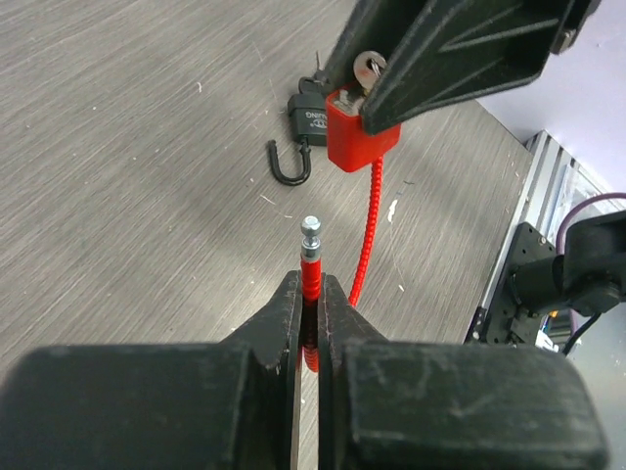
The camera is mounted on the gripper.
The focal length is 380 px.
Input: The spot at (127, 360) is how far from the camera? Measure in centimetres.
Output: Maybe 3.4 cm.
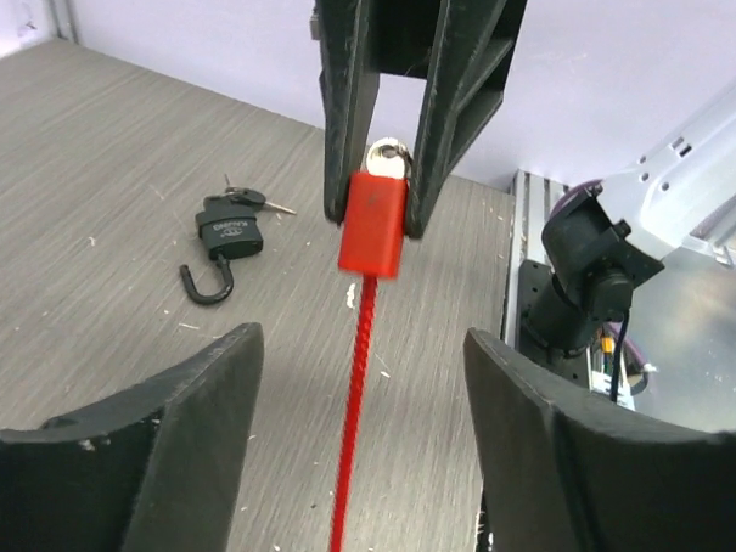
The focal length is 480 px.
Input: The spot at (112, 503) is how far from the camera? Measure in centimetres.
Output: Maybe 6.3 cm.
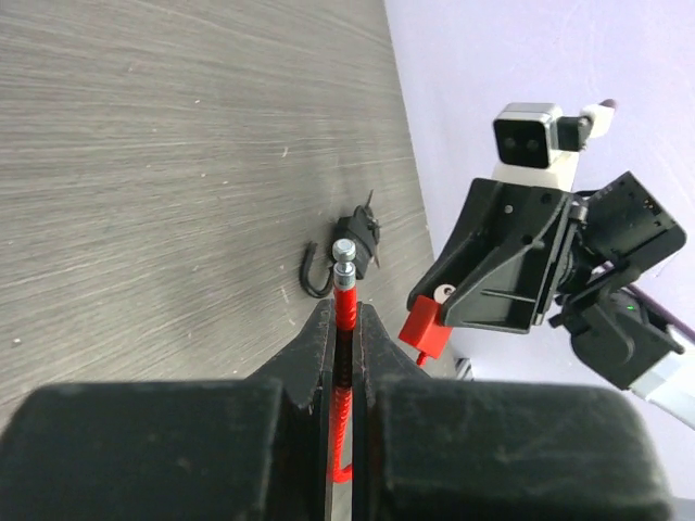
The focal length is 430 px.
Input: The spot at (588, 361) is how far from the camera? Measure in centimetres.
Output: Maybe 34.9 cm.
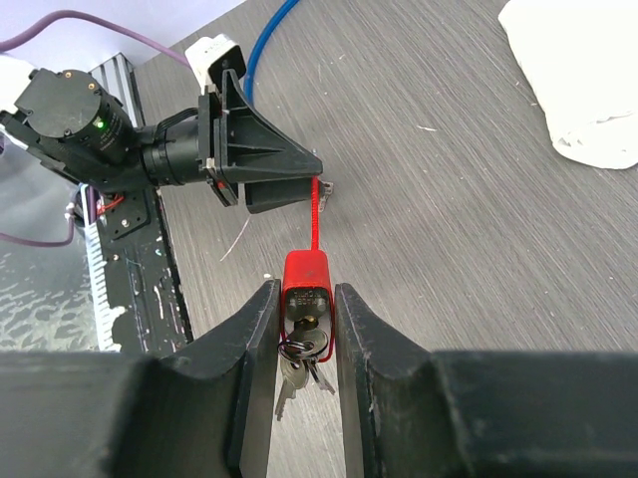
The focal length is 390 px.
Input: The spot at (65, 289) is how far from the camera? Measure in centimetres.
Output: Maybe 57.8 cm.
